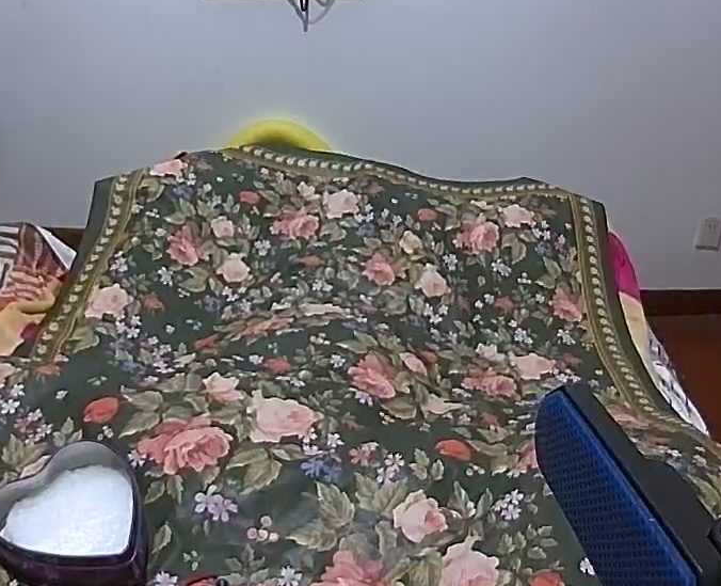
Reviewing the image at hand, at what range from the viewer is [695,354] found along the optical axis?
167.4 centimetres

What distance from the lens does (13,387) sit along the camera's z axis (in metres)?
0.484

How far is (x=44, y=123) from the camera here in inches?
65.31

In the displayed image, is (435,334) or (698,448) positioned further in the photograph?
(435,334)

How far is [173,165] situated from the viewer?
0.910m

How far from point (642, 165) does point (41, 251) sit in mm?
1501

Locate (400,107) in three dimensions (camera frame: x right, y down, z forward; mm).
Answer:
(108, -466, 1628)

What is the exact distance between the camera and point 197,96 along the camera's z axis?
1.629 meters

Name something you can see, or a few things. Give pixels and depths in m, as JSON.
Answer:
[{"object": "floral cloth", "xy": [326, 293], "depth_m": 0.783}, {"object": "heart-shaped tin box", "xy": [67, 519], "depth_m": 0.364}]

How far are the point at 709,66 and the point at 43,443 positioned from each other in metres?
1.763

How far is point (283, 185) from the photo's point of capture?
965mm

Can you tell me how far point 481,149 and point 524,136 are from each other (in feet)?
0.393

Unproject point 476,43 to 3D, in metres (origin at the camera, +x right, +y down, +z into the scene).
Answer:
(0.303, -0.607, 1.543)

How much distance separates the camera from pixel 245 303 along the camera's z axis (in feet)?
2.569

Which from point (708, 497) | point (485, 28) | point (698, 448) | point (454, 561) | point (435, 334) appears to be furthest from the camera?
point (485, 28)

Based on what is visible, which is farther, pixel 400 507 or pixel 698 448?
pixel 698 448

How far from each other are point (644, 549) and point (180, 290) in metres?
0.746

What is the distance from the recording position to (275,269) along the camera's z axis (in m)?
0.854
